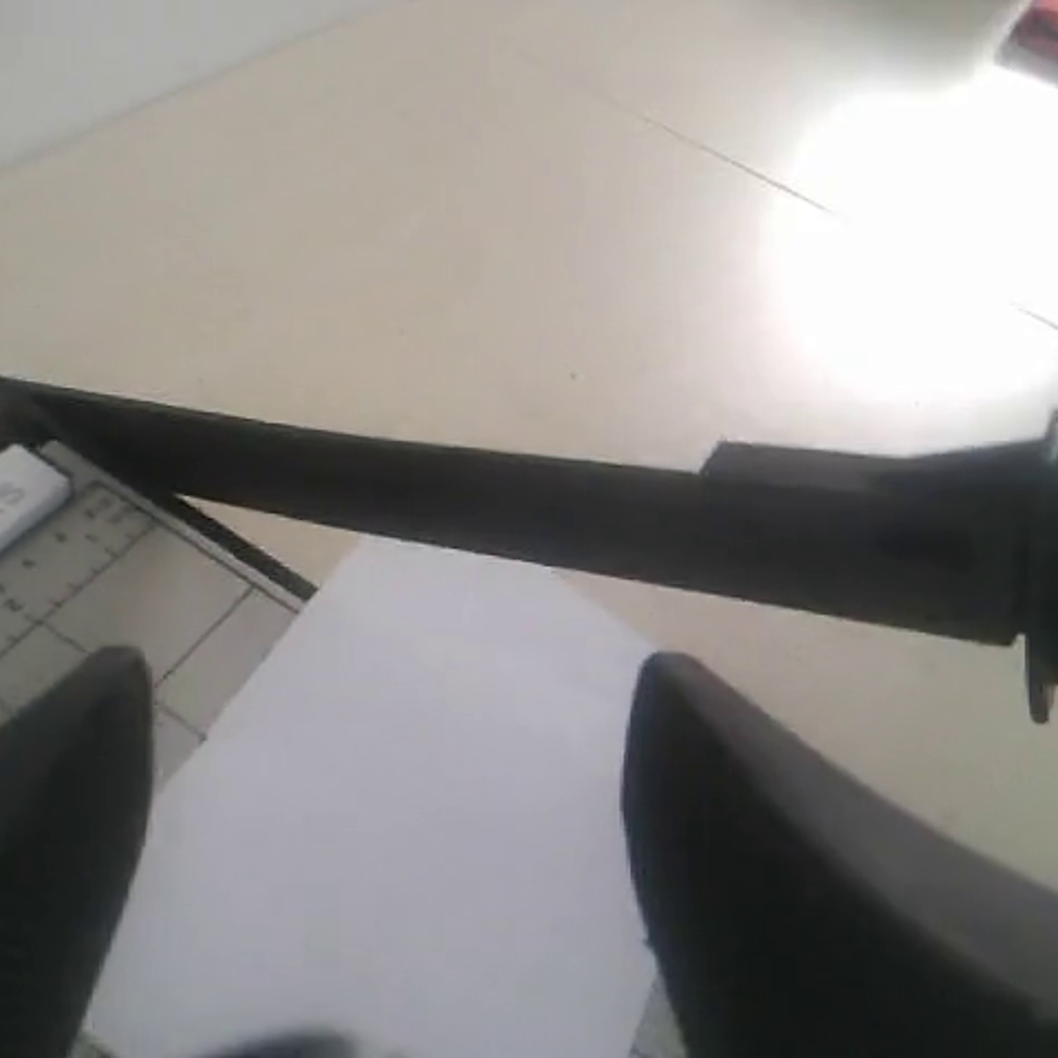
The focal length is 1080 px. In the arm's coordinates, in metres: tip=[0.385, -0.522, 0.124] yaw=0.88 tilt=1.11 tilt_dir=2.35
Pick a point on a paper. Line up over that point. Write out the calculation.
Paper: at (411, 816)
Spot straight below the gripper: (298, 1047)
Error right in the image ≈ 0.021 m
Error up in the image ≈ 0.046 m
Image right, in the arm's axes = (cos(yaw), sin(yaw)) = (cos(0.88), sin(0.88)) = (0.637, 0.771)
Image up, in the arm's axes = (-sin(yaw), cos(yaw)) = (-0.771, 0.637)
Move = error right × image right + error up × image up = 0.021 × (0.637, 0.771) + 0.046 × (-0.771, 0.637) = (-0.022, 0.045) m
Target = tip + move = (0.385, -0.522) + (-0.022, 0.045) = (0.363, -0.477) m
Distance to move = √((-0.022)² + 0.045²) = 0.050 m
Lined up before moving (within 0.02 m)? 0.050 ≥ 0.02, so no
